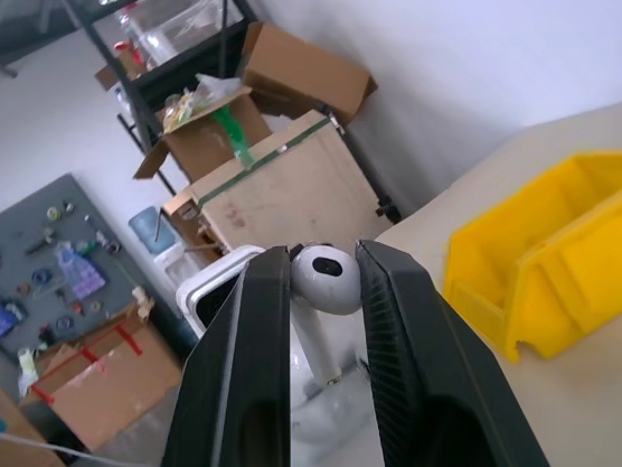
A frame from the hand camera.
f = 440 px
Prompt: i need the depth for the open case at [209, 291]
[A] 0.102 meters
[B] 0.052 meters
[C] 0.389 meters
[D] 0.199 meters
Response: [D] 0.199 meters

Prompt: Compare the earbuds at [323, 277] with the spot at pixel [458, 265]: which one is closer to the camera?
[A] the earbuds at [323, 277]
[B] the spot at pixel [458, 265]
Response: [A] the earbuds at [323, 277]

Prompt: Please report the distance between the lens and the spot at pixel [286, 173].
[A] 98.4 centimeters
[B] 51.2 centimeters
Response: [A] 98.4 centimeters

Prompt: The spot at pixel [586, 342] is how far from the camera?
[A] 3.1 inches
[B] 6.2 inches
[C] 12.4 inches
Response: [C] 12.4 inches

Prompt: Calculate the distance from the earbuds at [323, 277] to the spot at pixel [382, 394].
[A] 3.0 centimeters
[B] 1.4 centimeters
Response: [A] 3.0 centimeters

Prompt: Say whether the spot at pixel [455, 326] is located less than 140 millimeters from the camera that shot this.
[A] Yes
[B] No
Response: [A] Yes

